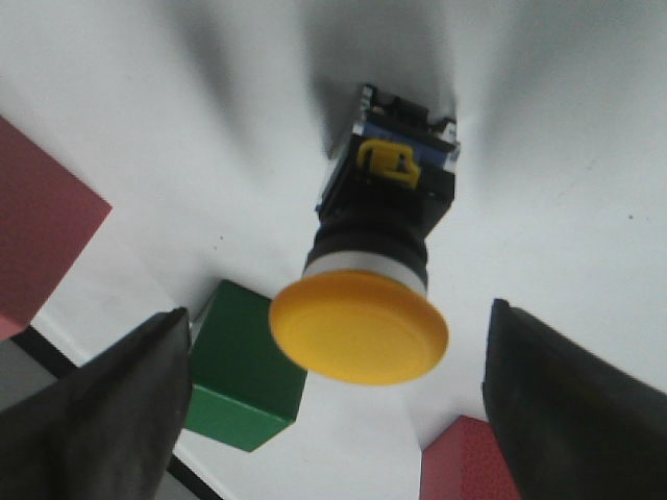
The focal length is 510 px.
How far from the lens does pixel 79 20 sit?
14.9 centimetres

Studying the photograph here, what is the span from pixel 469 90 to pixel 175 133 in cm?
9.7

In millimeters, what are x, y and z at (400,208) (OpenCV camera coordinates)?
(16, -4, 125)

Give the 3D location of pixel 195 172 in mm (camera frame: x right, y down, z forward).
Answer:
(-50, -20, 185)

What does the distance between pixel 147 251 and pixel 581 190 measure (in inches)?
6.76

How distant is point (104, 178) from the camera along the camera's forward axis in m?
0.196

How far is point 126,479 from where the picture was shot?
0.084m

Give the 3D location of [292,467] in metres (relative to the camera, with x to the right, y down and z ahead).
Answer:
(-0.031, 0.178, 0.380)

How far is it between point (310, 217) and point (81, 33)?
93 mm

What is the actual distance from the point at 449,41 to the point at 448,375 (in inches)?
6.70

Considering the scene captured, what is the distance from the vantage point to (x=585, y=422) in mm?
78

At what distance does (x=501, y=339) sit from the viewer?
107mm

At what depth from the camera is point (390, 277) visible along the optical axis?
0.104 m

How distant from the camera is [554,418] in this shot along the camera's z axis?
85 millimetres

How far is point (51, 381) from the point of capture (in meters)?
0.318

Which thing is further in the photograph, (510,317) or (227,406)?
(227,406)

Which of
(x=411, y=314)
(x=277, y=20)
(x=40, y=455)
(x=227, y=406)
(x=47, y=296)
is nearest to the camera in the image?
(x=40, y=455)

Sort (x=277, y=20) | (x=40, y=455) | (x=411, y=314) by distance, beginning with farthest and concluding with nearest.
(x=277, y=20), (x=411, y=314), (x=40, y=455)

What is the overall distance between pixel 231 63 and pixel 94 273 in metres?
0.144

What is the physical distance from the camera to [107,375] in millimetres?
82

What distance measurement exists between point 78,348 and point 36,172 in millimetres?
156

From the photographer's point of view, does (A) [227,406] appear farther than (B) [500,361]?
Yes
